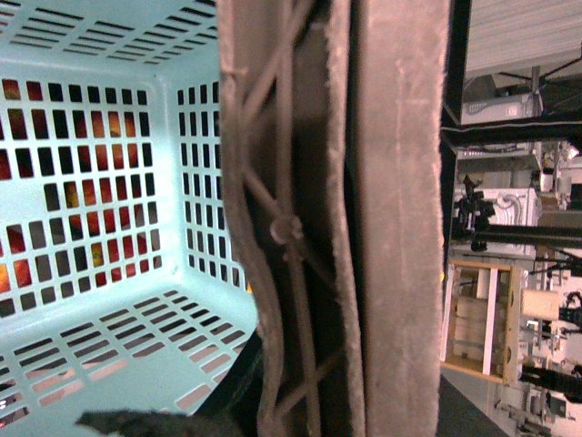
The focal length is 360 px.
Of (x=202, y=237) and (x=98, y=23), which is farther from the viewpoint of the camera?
(x=202, y=237)

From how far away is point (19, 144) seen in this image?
0.832 ft

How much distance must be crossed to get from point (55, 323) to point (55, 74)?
0.631 feet

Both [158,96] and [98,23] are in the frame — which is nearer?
[98,23]

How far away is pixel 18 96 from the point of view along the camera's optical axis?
0.811 ft

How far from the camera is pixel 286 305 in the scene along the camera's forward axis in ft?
0.263

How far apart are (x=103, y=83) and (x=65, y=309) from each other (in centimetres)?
18.7

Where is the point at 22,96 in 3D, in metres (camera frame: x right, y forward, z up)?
(-0.185, 0.248, 0.088)

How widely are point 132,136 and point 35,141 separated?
0.071m

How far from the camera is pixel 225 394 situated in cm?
8.0

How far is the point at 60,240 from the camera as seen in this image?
0.944ft

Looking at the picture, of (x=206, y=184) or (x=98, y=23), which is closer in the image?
(x=98, y=23)

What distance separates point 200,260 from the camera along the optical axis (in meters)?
0.351

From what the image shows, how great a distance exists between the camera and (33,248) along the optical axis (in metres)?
0.275

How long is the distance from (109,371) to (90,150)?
0.553ft

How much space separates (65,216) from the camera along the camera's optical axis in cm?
28.5

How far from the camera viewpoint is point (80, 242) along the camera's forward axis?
29.7 centimetres

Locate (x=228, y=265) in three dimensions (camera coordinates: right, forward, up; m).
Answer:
(-0.055, 0.325, -0.037)

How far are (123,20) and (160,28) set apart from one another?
2.2 centimetres

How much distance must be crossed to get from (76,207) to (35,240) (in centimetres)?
3.8

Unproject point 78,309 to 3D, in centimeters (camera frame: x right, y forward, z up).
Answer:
(-18.1, 30.7, -7.4)
